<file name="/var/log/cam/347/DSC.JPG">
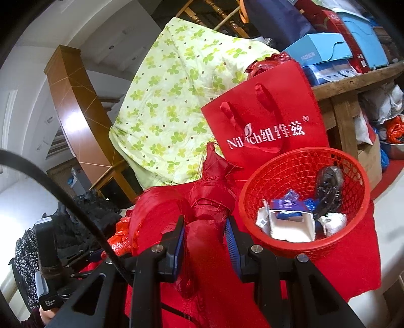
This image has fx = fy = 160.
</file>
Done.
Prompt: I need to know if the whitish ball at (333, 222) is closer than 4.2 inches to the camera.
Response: No.

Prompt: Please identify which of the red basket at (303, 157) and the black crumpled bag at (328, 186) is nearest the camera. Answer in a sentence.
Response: Of the red basket at (303, 157) and the black crumpled bag at (328, 186), the camera is closer to the black crumpled bag.

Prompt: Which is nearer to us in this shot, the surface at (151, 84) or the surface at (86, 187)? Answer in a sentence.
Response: In this photo, of the surface at (151, 84) and the surface at (86, 187), the one closer to the camera is the surface at (151, 84).

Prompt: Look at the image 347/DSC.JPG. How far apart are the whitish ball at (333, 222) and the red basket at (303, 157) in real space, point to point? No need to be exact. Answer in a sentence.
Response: The 3D distance between the whitish ball at (333, 222) and the red basket at (303, 157) comes to 6 inches.

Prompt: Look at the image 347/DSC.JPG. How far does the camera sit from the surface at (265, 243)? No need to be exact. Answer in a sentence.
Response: The surface at (265, 243) has a depth from the camera of 7 inches.

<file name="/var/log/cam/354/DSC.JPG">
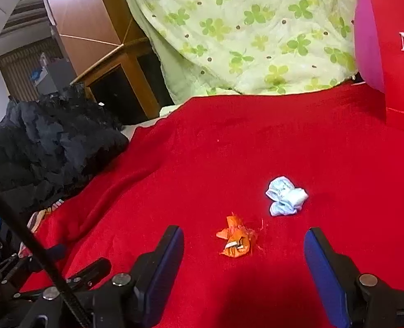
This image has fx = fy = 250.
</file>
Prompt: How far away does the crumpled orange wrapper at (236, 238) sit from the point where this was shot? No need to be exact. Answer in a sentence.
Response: The crumpled orange wrapper at (236, 238) has a depth from the camera of 14 inches.

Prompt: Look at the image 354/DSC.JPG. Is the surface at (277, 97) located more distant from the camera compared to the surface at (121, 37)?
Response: No.

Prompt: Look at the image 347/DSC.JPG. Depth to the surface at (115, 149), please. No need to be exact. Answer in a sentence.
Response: From where the picture was taken, the surface at (115, 149) is about 50 inches away.

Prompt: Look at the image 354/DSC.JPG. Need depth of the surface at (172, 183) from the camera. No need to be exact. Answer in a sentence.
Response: The z-distance from the camera to the surface at (172, 183) is 25 inches.

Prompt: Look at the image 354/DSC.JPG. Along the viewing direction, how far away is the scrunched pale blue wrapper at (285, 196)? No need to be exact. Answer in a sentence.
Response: The depth at the scrunched pale blue wrapper at (285, 196) is 14 inches.

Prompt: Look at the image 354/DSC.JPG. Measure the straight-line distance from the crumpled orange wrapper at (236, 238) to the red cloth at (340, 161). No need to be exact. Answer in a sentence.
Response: In the real scene, the crumpled orange wrapper at (236, 238) and the red cloth at (340, 161) are separated by 9 inches, point to point.

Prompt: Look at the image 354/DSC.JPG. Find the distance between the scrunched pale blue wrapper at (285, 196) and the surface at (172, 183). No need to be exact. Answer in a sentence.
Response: The direct distance between the scrunched pale blue wrapper at (285, 196) and the surface at (172, 183) works out to 13 inches.

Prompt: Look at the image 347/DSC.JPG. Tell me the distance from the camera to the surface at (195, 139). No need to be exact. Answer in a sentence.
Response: From where the picture was taken, the surface at (195, 139) is about 46 inches away.

